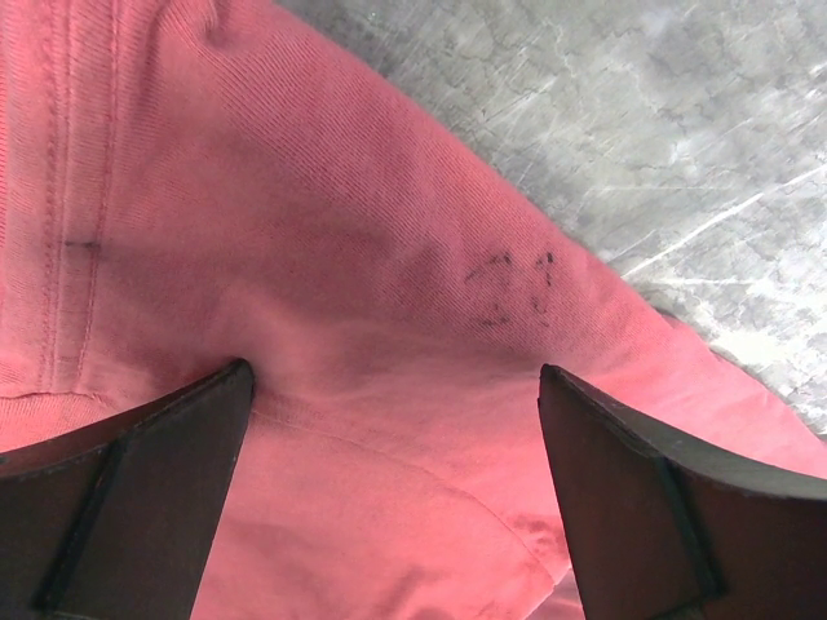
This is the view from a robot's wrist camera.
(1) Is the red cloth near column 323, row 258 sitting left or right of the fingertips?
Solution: left
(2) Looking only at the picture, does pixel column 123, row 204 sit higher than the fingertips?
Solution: yes
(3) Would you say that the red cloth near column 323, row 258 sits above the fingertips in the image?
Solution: yes
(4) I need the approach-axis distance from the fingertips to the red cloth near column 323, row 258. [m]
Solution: around 0.007 m
